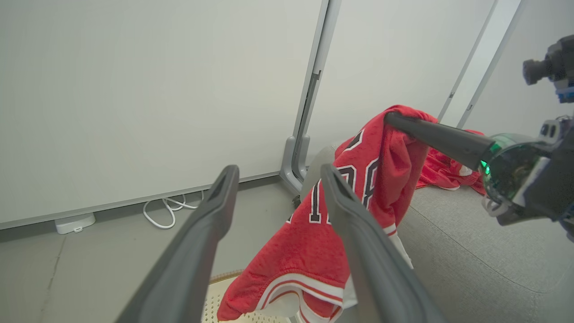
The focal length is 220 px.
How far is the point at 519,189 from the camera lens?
0.381ft

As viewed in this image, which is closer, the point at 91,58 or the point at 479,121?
the point at 91,58

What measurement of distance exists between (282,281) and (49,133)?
616mm

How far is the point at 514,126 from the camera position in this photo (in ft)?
3.551

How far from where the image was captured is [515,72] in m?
1.062

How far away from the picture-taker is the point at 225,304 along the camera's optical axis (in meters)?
0.245

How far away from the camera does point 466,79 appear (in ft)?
4.155

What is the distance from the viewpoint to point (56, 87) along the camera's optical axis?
17.30 inches

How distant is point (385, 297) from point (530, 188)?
0.128 metres

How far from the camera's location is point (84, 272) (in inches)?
20.15

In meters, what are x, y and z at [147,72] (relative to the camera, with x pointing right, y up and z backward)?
(-0.340, 0.202, -0.519)

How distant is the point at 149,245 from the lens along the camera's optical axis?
612 millimetres

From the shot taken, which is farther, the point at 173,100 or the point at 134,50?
the point at 173,100

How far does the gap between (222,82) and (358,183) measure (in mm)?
552

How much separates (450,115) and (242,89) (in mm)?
1373

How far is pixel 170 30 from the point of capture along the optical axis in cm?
50.4

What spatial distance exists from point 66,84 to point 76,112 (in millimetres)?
64

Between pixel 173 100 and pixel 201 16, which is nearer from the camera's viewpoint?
pixel 201 16

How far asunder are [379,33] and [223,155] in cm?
74.9

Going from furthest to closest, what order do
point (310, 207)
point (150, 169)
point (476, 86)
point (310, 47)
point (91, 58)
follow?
point (476, 86) → point (310, 47) → point (150, 169) → point (91, 58) → point (310, 207)

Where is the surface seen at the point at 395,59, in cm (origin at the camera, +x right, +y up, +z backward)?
(47.3, 42.1, -94.8)

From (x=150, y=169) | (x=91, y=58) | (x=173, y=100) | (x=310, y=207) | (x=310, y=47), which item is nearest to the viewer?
(x=310, y=207)

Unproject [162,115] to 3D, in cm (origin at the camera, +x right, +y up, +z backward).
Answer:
(-33.9, 10.9, -58.4)
